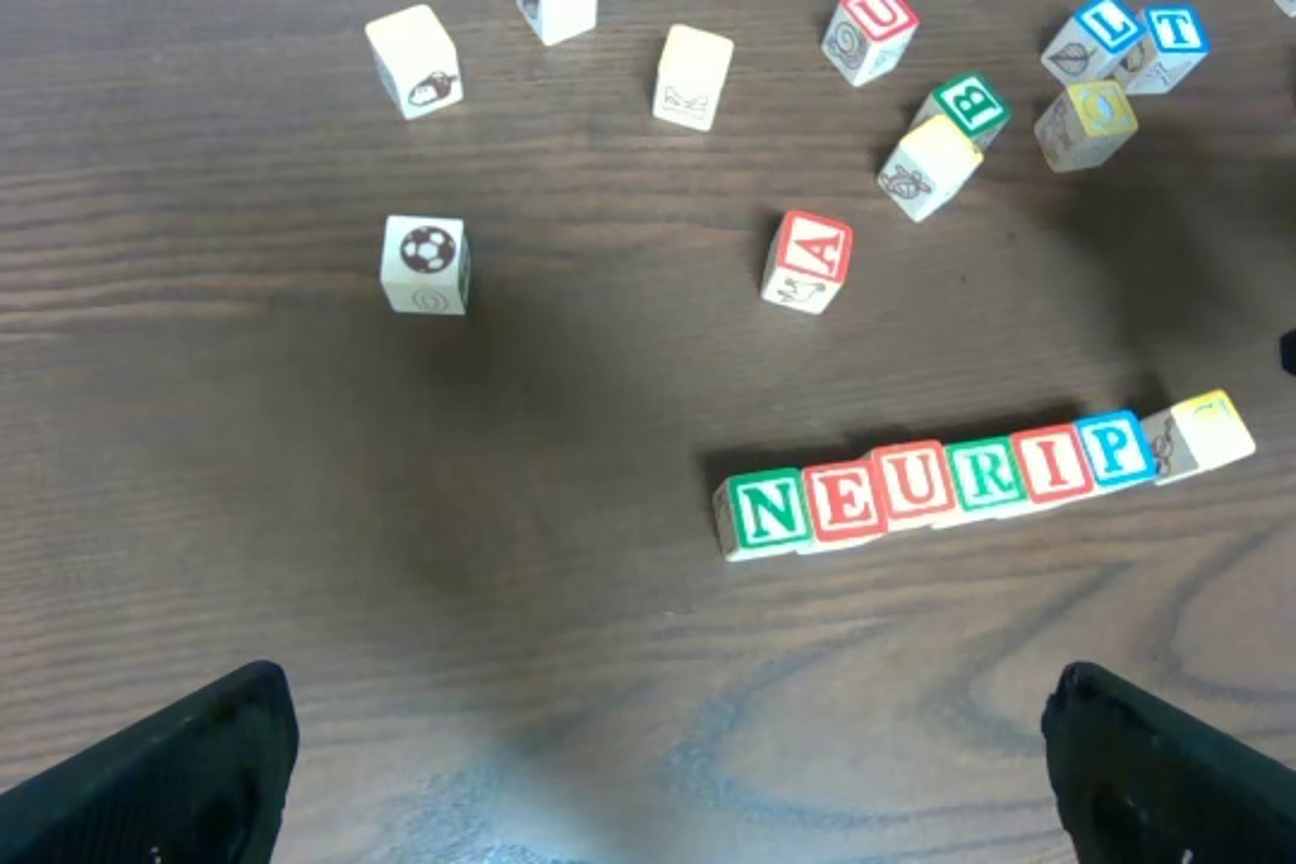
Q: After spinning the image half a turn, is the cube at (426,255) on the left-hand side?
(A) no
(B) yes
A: (A)
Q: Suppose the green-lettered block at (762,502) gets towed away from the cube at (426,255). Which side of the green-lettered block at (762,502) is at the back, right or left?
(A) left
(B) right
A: (A)
